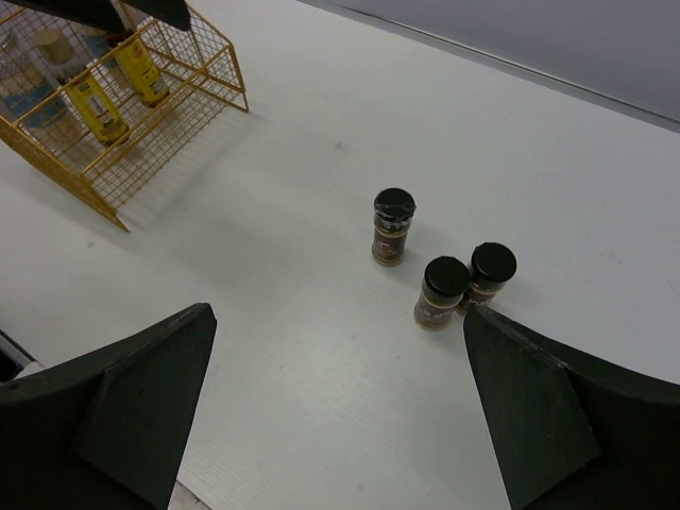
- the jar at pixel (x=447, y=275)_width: 3.7 cm
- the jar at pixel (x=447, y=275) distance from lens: 37.7 cm
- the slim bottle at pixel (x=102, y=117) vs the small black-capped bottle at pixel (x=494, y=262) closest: the small black-capped bottle
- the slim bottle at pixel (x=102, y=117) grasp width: 3.7 cm
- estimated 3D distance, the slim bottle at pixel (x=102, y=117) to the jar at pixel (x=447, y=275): 46.9 cm
